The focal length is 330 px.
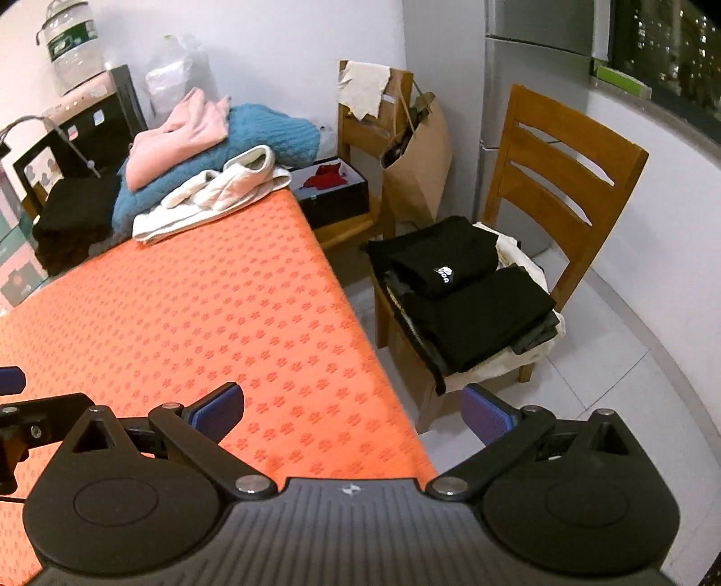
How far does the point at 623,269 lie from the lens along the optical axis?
1101 mm

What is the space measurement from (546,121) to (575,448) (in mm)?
860

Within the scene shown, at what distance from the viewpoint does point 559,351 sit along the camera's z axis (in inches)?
44.71

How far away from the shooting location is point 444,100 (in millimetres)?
1030

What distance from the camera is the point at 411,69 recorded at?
1107mm

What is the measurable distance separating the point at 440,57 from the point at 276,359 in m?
1.167

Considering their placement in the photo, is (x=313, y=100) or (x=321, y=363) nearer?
(x=321, y=363)

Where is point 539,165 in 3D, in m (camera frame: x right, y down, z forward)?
(0.478, -0.361, 0.699)

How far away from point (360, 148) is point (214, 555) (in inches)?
48.88

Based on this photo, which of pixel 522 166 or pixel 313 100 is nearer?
pixel 522 166

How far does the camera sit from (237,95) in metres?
1.016

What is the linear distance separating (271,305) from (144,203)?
13.55 inches

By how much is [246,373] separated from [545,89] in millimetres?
1206

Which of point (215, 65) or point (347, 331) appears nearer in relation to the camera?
point (347, 331)

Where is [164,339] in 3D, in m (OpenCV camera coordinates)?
(-0.232, 0.039, 0.376)

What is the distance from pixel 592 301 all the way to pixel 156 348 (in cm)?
161.8

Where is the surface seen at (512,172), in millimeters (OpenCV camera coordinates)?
(439, -367, 785)

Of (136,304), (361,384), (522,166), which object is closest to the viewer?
(361,384)

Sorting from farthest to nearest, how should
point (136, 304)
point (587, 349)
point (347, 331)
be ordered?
point (587, 349) > point (136, 304) > point (347, 331)

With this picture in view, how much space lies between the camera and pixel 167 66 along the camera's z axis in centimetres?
58.6

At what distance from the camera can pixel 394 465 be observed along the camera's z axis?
25.8 cm

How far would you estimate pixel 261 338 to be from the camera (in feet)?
1.186

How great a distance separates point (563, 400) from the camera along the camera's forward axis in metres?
1.006
